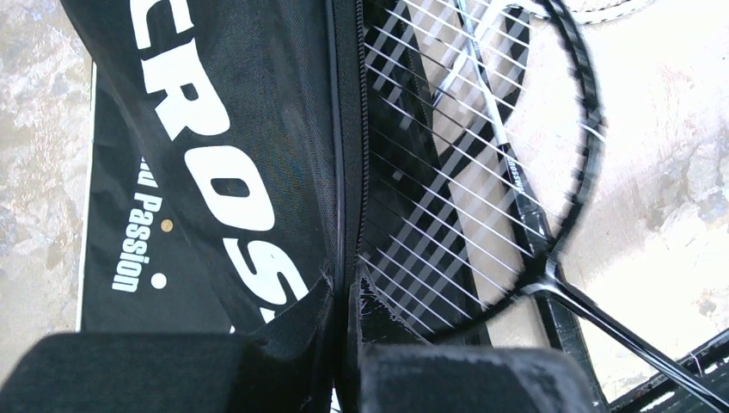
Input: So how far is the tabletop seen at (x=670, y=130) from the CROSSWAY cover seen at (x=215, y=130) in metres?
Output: Approximately 0.315 metres
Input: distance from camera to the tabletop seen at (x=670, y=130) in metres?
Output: Approximately 0.272 metres
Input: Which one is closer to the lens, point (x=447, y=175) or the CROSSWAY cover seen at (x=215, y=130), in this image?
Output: The CROSSWAY cover seen at (x=215, y=130)
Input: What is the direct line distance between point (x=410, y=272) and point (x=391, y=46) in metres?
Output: Approximately 0.157 metres
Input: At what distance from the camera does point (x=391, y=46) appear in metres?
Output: Approximately 0.254 metres
